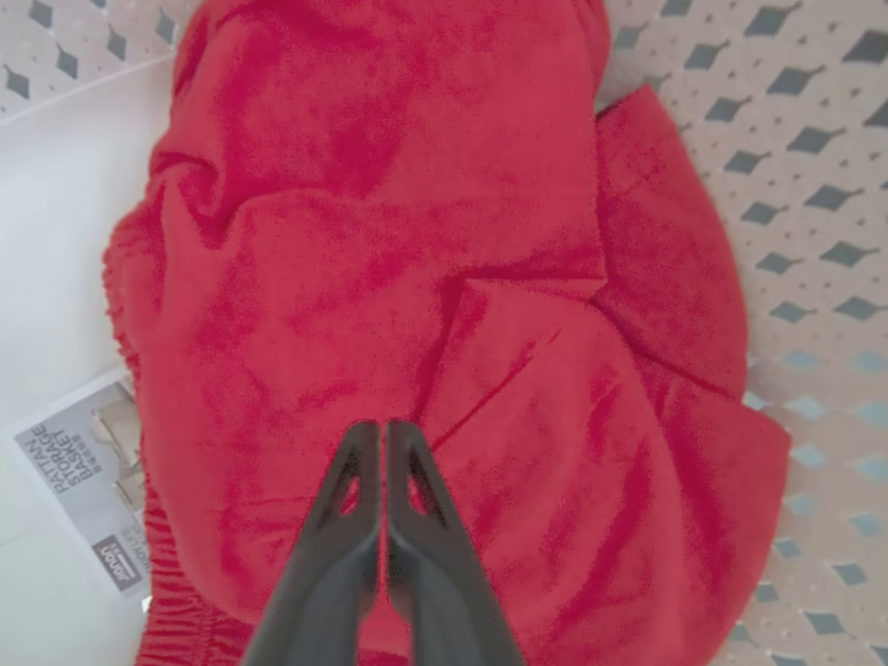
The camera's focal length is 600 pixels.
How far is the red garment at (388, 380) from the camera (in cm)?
13.5
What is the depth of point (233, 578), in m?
0.13
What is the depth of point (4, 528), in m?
0.15
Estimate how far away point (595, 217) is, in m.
0.13
